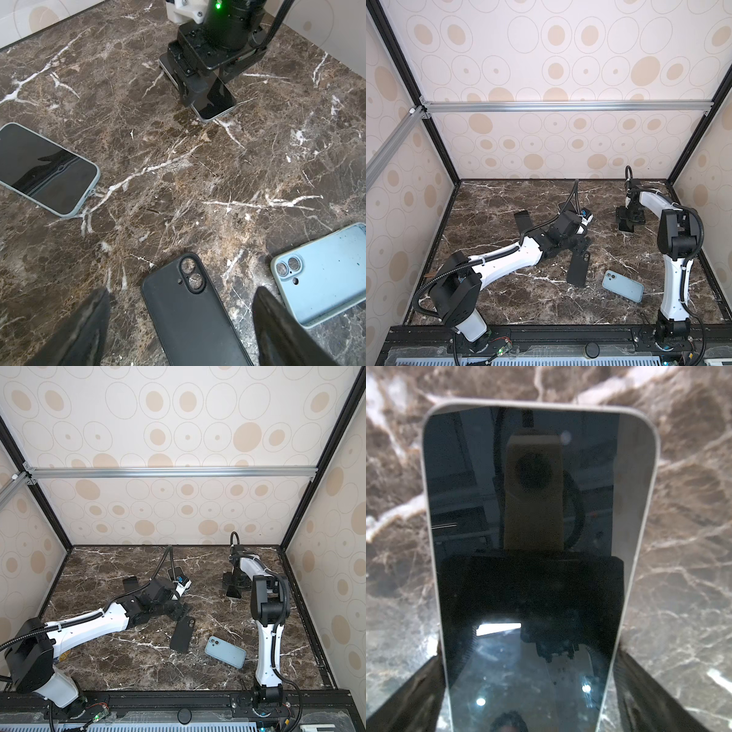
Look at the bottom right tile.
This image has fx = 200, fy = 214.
lateral and vertical gripper move to the bare phone at <528, 524>	Right 0.00 metres / up 0.06 metres.
